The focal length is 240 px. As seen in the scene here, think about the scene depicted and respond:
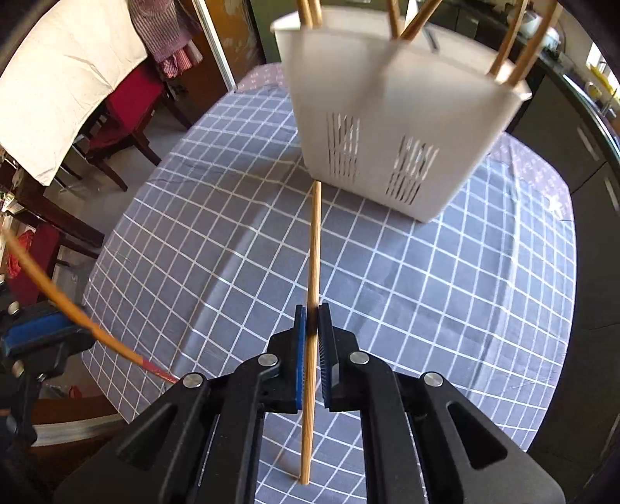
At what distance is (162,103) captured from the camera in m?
0.996

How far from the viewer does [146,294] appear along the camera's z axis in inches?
8.12

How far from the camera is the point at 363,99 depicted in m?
0.115

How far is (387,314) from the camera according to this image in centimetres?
17.9

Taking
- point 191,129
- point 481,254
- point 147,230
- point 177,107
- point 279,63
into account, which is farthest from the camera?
point 177,107

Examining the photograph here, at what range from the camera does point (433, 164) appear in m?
0.134

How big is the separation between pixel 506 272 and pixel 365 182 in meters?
0.167

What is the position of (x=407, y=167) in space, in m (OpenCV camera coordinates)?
(0.070, -0.062, 0.151)

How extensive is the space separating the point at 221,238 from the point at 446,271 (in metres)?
0.208

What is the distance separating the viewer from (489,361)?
15.1 centimetres

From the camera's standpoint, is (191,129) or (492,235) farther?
(191,129)

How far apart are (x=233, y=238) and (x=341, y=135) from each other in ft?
0.432

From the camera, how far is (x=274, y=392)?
0.223 ft

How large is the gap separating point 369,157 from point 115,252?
0.305m

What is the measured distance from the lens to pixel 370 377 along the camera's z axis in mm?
68

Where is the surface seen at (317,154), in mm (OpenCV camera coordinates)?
(8, -86, 192)

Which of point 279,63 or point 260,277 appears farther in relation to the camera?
point 279,63
